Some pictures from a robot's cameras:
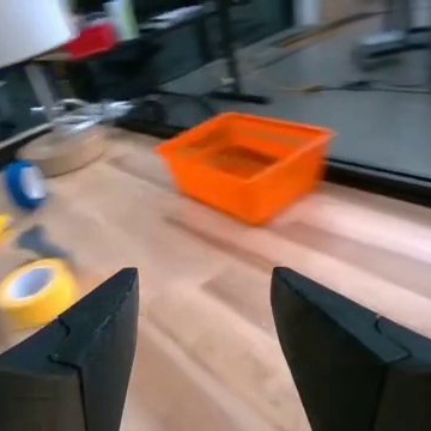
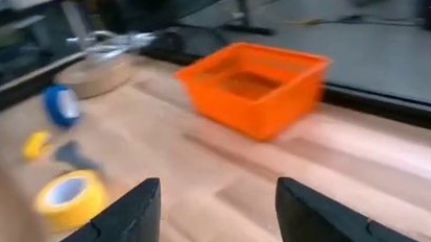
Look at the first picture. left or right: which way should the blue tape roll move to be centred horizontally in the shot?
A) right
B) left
A
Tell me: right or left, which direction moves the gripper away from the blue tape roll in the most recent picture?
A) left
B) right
B
